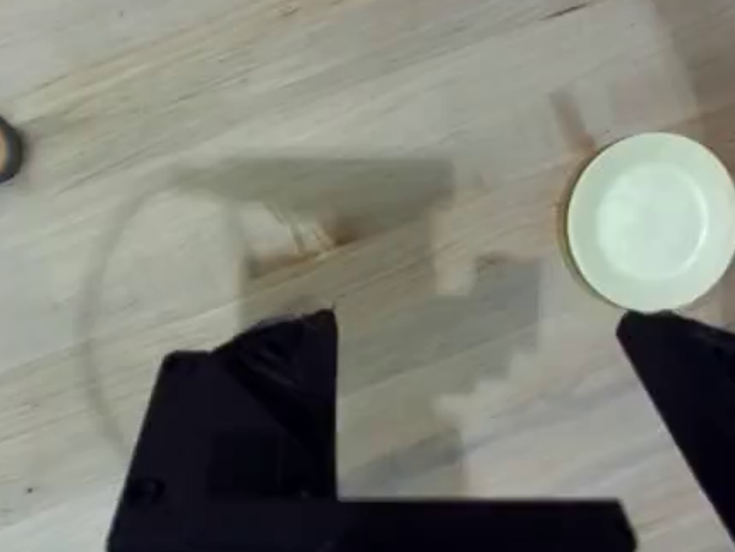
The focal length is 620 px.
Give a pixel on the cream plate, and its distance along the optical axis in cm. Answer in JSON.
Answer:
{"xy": [651, 220], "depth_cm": 41.5}

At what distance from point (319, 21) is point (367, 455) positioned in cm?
27.7

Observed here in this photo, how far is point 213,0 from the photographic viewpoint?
380mm

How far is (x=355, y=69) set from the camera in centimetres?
39.2

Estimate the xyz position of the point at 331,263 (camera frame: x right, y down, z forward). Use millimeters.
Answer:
(-23, -8, 398)

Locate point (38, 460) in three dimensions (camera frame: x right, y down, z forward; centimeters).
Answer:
(-20.8, 11.6, 38.4)

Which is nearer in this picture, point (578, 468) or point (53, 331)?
point (53, 331)

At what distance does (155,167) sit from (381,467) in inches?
9.46

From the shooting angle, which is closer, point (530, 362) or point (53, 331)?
point (53, 331)

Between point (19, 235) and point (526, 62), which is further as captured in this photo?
point (526, 62)

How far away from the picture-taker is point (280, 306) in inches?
15.56

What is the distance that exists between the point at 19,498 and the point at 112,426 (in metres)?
0.074

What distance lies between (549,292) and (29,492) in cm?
35.7

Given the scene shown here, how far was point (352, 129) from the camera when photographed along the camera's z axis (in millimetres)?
394

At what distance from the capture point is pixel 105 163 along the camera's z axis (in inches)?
14.89

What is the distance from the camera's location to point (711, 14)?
41.7cm

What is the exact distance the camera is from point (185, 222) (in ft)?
1.265

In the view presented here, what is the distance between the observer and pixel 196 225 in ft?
1.268
